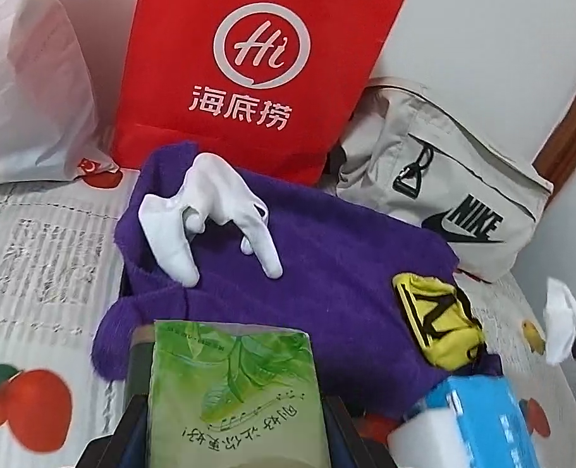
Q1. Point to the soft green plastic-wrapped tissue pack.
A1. 239,446

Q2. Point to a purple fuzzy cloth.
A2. 306,272

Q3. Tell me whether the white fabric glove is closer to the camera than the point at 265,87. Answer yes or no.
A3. Yes

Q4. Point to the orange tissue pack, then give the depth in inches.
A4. Orange tissue pack not visible

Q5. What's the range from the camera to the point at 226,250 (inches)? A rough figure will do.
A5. 13 inches

